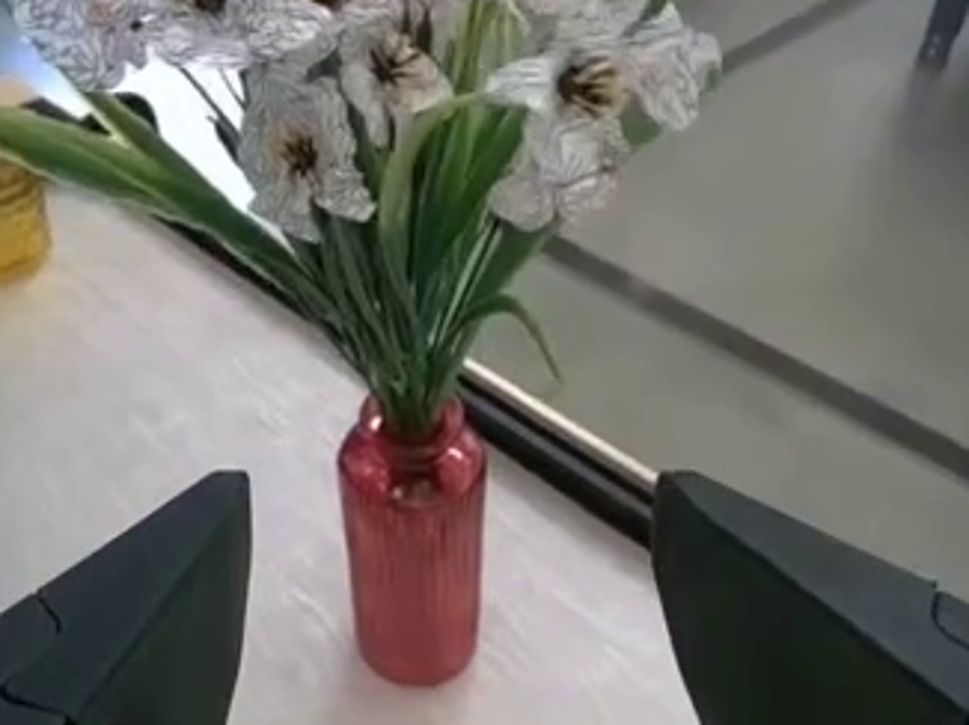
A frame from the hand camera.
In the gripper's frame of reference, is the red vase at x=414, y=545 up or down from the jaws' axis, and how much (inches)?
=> 5.0 inches down
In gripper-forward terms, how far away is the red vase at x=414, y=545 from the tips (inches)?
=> 7.8 inches
